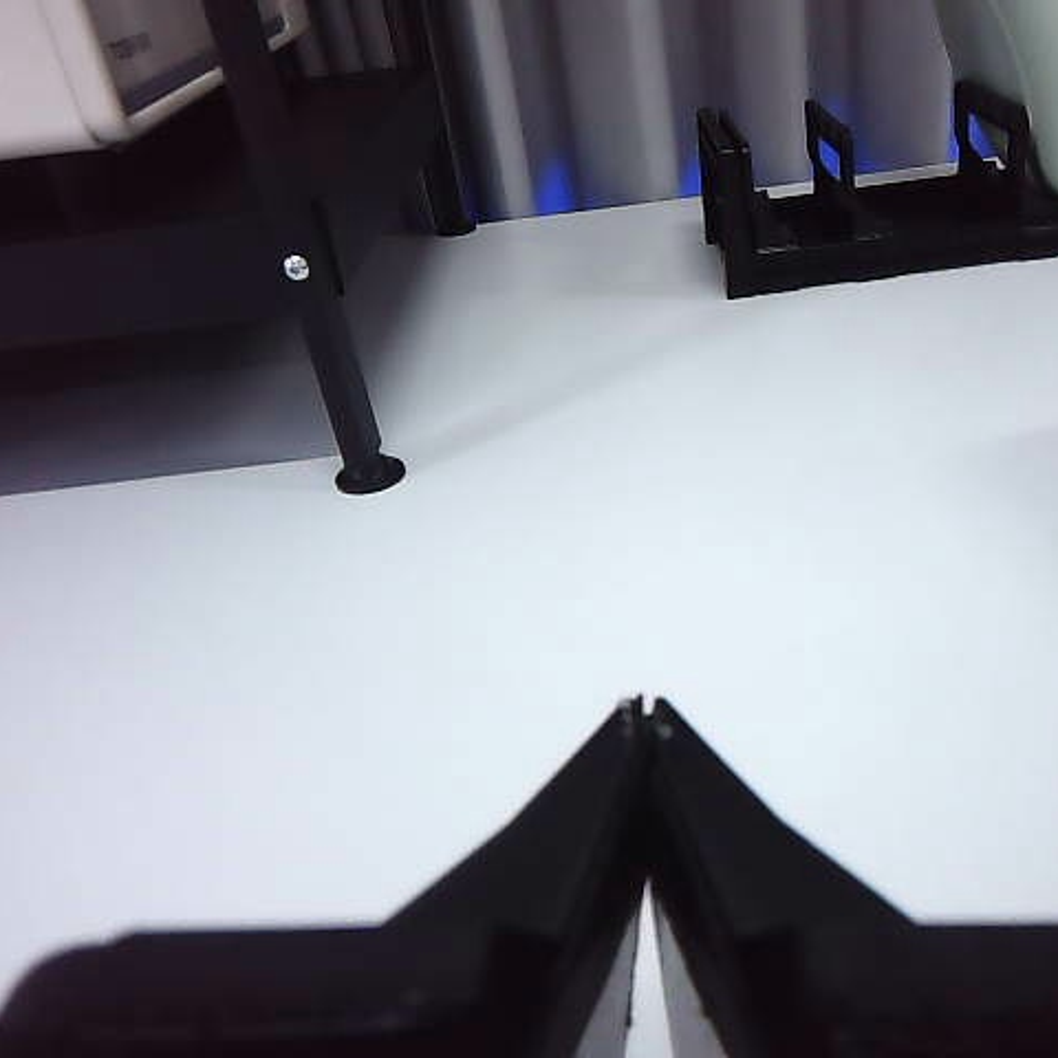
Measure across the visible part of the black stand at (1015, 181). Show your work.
True size ≈ 8.4 cm
Opposite edges: (1007, 100), (1024, 258)
Apparent size = √((1024 - 1007)² + (258 - 100)²) = 159 px
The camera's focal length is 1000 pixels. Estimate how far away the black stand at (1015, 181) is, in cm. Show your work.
Depth = focal length · true size / apparent size = 1000 · 8.4 / 159 = 52.8 cm
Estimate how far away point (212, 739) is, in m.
0.298
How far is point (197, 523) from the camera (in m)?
0.407
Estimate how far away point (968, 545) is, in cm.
34.0
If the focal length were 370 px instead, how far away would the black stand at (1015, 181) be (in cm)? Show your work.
Depth = focal length · true size / apparent size = 370 · 8.4 / 159 = 19.5 cm
